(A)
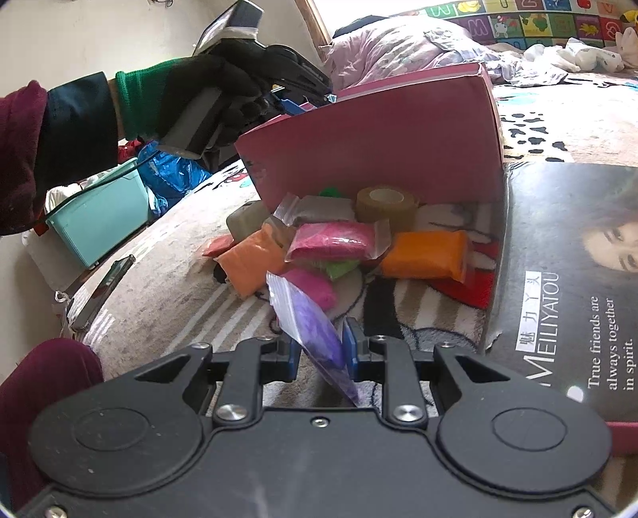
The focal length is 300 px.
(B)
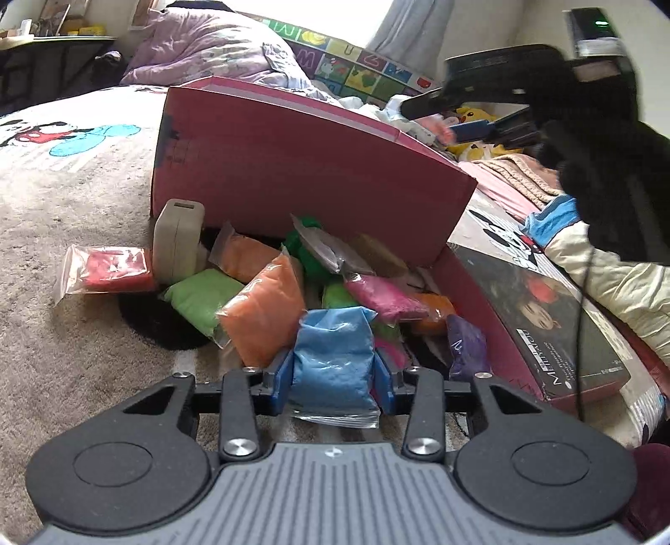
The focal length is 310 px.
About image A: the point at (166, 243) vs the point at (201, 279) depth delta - 0.151 m
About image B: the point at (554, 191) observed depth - 0.806 m
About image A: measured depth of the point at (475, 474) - 0.036 m
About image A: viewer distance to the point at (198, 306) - 0.253 m
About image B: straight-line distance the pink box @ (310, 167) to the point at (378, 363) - 0.153 m
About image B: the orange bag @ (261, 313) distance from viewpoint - 0.145 m
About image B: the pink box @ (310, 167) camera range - 0.219 m
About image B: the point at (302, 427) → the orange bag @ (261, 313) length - 0.056 m
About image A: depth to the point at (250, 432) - 0.051 m
